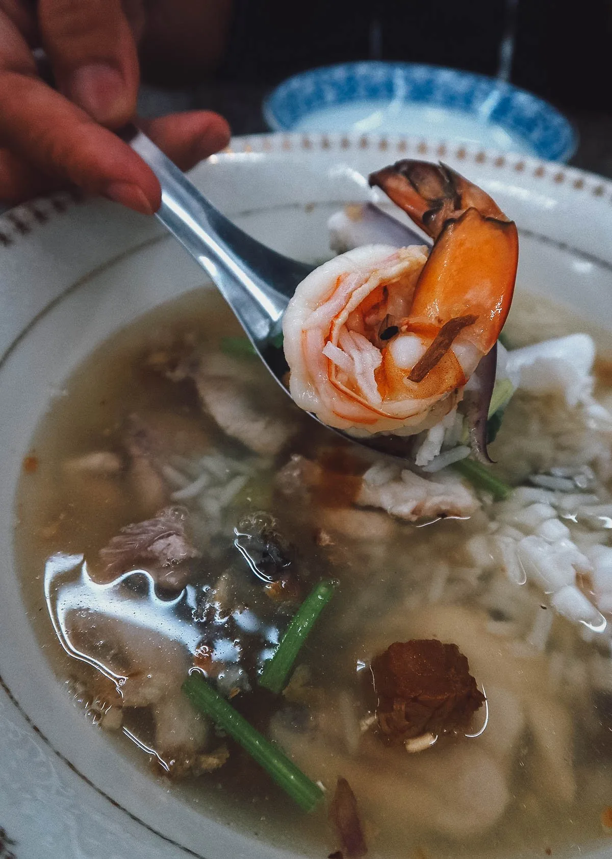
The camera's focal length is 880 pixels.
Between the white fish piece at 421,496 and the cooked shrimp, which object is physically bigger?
The cooked shrimp.

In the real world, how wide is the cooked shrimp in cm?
Around 4cm.

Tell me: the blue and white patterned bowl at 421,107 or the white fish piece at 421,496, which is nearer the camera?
The white fish piece.

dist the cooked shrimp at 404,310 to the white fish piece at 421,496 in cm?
Around 5cm.

